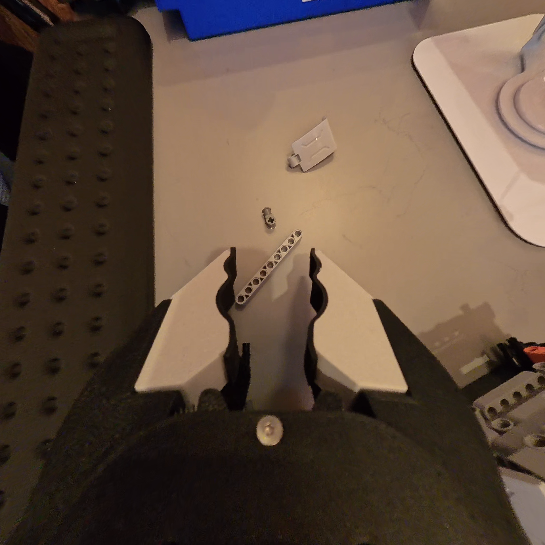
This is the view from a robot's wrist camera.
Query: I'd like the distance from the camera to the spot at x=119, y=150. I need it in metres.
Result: Around 0.176 m.
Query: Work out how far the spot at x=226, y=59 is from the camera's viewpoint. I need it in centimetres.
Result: About 22.6 cm.
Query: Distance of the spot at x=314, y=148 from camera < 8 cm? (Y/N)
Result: N.
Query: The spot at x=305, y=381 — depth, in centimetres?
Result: Roughly 15.4 cm.
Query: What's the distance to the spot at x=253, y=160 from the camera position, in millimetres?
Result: Approximately 197 mm.
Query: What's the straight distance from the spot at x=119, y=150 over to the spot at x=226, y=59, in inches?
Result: Close to 5.8 in.
